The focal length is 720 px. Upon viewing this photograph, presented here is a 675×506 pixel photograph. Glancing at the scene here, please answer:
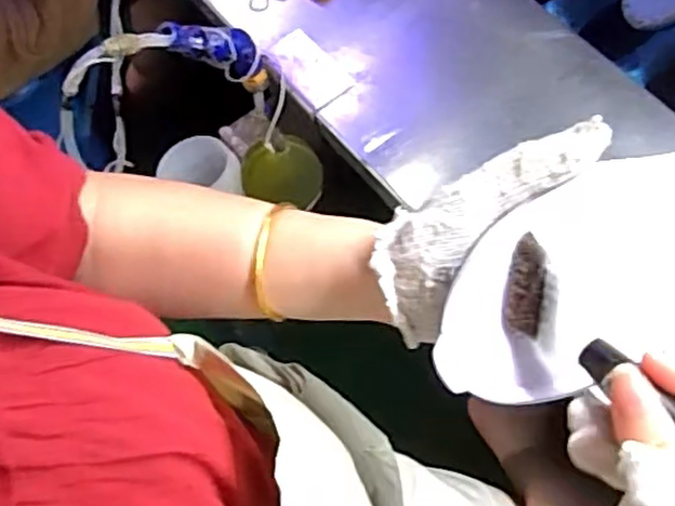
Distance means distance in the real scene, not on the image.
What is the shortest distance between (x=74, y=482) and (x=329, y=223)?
0.576 feet

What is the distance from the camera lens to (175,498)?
25.7cm

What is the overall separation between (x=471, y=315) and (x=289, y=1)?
0.500m

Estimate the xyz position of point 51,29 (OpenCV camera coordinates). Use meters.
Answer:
(-0.351, -0.279, 0.936)

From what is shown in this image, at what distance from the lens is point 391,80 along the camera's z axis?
0.663 metres

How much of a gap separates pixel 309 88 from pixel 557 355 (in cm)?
41.9

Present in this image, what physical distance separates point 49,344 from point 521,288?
185 millimetres

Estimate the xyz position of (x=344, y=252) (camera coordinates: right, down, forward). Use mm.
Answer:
(4, -1, 352)

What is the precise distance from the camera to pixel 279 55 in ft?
2.247

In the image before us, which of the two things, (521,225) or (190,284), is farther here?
(190,284)

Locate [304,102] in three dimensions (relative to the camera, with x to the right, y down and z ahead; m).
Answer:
(-0.028, -0.138, 0.660)

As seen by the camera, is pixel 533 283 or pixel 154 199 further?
pixel 154 199

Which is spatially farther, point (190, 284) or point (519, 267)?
point (190, 284)

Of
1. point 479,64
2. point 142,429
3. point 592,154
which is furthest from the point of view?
point 479,64

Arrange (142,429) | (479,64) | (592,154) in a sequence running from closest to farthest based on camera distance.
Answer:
1. (142,429)
2. (592,154)
3. (479,64)

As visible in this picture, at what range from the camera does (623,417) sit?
0.835ft

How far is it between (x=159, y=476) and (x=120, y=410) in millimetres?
26

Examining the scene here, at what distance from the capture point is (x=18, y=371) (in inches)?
10.02

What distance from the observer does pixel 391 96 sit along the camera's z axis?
25.89 inches

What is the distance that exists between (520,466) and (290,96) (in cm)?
42.7

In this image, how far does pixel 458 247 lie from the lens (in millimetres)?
314

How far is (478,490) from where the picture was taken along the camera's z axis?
670mm

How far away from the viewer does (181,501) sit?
0.848ft
